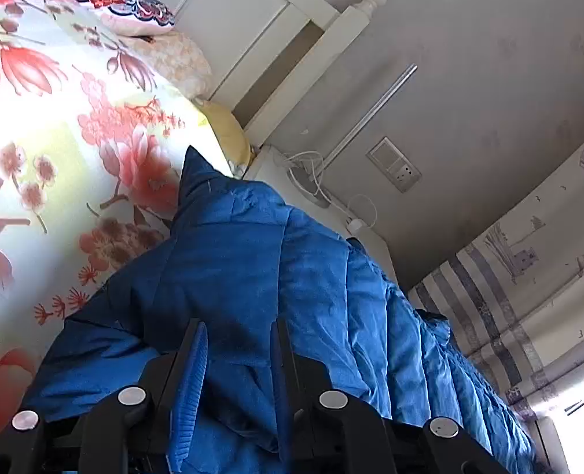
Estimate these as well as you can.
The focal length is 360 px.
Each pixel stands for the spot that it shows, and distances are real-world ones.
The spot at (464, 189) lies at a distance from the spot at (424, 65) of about 0.414 m.
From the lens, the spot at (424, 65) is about 0.899 m away.
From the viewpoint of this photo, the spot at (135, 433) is 0.062 m away.
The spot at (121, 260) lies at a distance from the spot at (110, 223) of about 0.027 m.
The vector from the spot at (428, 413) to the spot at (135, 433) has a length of 0.213 m.
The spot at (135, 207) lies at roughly 0.227 m from the camera.
